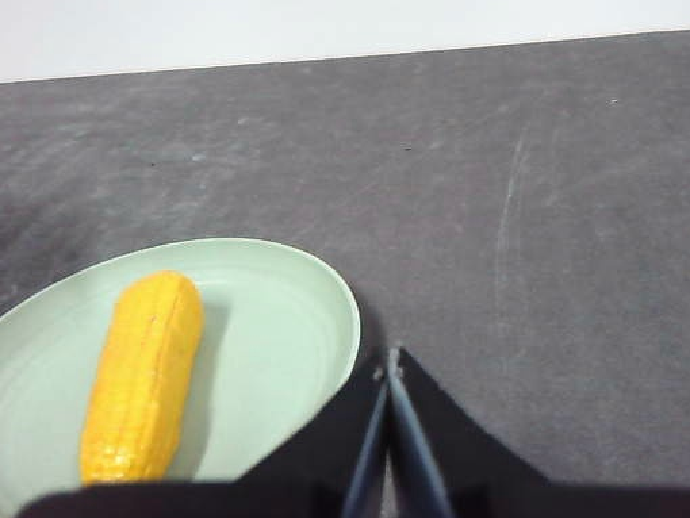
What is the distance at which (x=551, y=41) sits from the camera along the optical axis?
0.71 metres

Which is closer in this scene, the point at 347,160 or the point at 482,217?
the point at 482,217

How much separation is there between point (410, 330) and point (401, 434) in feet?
0.72

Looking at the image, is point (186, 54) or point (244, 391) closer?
point (244, 391)

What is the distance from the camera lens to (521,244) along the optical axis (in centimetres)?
37.4

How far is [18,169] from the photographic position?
58.2cm

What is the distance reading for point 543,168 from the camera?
1.481ft

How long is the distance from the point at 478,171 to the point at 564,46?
330 mm

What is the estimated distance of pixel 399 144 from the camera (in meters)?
0.52

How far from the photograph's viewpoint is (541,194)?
421 millimetres

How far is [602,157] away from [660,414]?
252mm

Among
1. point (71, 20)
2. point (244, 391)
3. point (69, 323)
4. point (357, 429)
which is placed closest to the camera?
point (357, 429)

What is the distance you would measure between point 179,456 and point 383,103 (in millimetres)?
432

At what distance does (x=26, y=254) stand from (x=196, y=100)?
0.30 meters

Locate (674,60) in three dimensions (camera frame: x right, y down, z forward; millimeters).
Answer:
(343, -208, 613)

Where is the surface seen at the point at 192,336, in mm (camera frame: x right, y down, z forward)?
(-76, 39, 315)

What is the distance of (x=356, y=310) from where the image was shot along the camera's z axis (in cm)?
30.2

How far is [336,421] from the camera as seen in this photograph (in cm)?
9.7

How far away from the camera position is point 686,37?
66.9 cm

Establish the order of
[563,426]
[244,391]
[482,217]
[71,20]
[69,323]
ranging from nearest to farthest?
[563,426]
[244,391]
[69,323]
[482,217]
[71,20]

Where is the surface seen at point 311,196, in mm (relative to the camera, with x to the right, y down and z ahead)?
(-25, -48, 466)

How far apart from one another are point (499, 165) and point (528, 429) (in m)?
0.26
